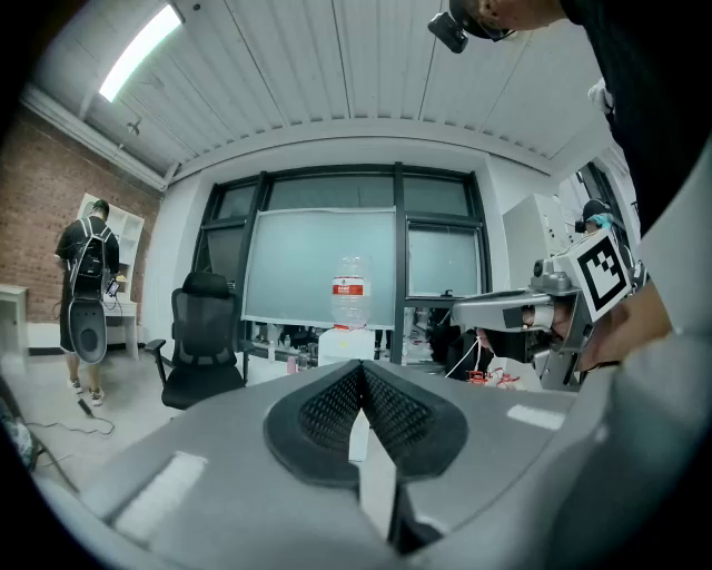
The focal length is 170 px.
the dispenser seen at (343,346) depth estimate: 0.8 metres.
the spot at pixel (303,137) depth estimate: 1.4 metres.
the spot at pixel (496,246) depth estimate: 1.3 metres.
the spot at pixel (246,295) depth estimate: 1.6 metres.
the spot at pixel (231,347) depth estimate: 1.0 metres.
the spot at pixel (313,312) depth estimate: 1.6 metres.
